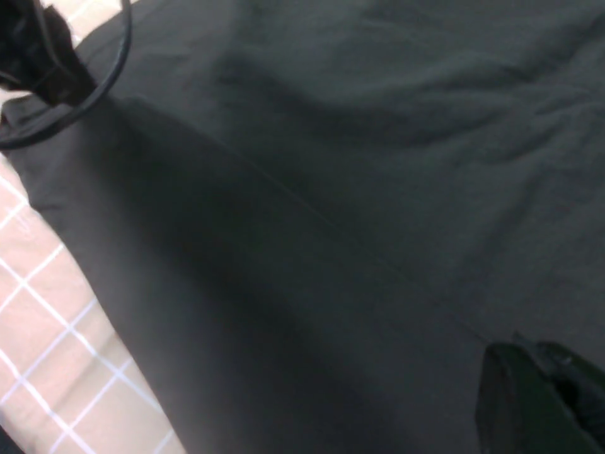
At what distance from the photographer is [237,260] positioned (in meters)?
0.355

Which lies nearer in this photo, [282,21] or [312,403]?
[312,403]

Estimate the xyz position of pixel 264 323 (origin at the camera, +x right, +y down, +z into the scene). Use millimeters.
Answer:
(-22, 57, 334)

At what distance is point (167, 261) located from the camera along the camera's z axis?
1.188 ft

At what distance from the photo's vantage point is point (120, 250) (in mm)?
372

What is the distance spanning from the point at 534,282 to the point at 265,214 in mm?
166

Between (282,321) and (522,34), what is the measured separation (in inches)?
9.97

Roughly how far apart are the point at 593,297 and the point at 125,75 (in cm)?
35.5

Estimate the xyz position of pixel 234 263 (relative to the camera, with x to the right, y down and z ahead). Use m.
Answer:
(-0.042, 0.023, 0.354)

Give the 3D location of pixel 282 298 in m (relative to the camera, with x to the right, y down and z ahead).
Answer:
(-0.012, 0.043, 0.339)

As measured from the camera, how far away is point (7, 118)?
43.8 centimetres

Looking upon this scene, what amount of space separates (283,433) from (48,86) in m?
0.249

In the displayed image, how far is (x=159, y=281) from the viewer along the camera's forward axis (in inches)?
14.05

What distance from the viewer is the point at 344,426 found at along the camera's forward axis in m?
0.302

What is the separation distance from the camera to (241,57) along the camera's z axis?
42.2 centimetres

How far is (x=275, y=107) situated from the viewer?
399 mm

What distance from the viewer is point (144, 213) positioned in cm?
38.1

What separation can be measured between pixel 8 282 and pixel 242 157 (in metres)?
0.173

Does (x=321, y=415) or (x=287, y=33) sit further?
(x=287, y=33)

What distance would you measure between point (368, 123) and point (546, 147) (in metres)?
0.112
